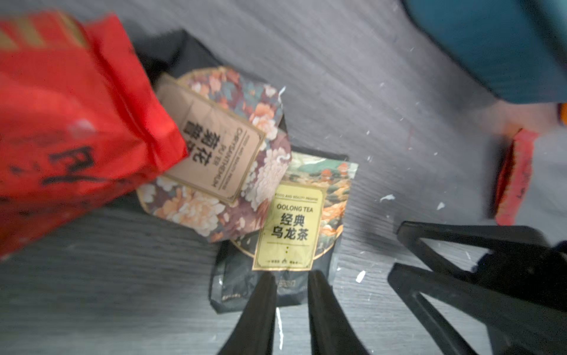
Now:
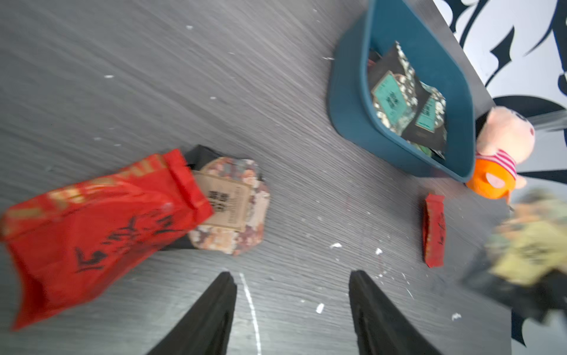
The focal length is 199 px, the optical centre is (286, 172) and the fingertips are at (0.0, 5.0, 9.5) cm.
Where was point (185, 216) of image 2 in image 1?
[123, 153]
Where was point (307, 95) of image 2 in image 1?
out of view
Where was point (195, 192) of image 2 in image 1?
[154, 109]
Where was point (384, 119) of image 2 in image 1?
out of view
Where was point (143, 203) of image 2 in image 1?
[18, 113]
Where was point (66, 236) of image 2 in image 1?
out of view
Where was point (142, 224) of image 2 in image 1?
[11, 158]
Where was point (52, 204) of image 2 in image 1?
out of view
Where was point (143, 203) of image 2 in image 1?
[20, 113]
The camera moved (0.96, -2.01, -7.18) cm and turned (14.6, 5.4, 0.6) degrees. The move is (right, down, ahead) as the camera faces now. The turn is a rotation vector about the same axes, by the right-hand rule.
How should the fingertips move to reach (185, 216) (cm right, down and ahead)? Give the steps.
In image 1: (123, 153)
Lens distortion: small
Without the rotation = (123, 153) rotated by (-14.6, -5.4, -0.6) degrees = (87, 207)
Disparity in x = 87 - 185 = -98 px
Pixels from centre = 87 - 286 = -199 px
Depth = (focal length × move right - pixels from centre × move ahead) / disparity = (199 × 0.96 - (-199) × (-7.18)) / (-98) = (191.04 - 1428.82) / (-98) = -1237.78 / (-98) = 12.6 cm
Right of the camera ≈ -6.4 cm
Down from the camera ≈ 2.6 cm
Offset = (right, down, depth) - fingertips = (-6.4, 2.6, 12.6) - (0.0, 5.0, 9.5) = (-6.4, -2.4, 3.1) cm
Between the fingers? no
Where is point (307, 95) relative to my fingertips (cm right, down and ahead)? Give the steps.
In image 1: out of view, so can't triangulate
Depth ≈ 22.8 cm
Right of the camera ≈ 2.3 cm
Down from the camera ≈ -8.2 cm
Offset = (right, down, depth) - fingertips = (2.3, -8.2, 22.8) - (0.0, 5.0, 9.5) = (2.3, -13.2, 13.3) cm
Between the fingers? no
